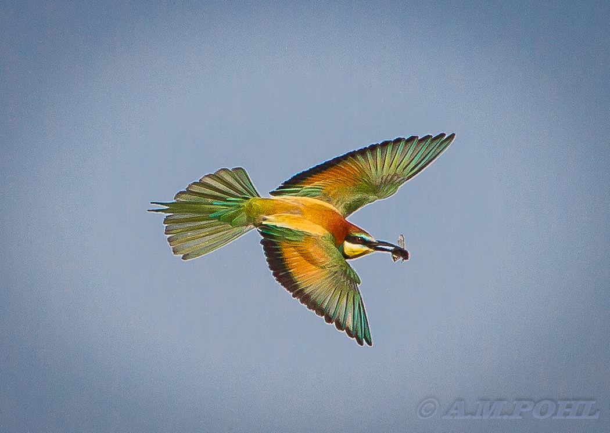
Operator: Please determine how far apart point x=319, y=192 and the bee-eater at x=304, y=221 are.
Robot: 5.7 cm
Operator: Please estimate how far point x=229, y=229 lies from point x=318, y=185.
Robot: 10.0 cm
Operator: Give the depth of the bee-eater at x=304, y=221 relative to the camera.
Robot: 102.0 cm
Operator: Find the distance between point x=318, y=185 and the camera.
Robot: 106.7 cm
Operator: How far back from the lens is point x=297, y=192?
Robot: 106.9 cm
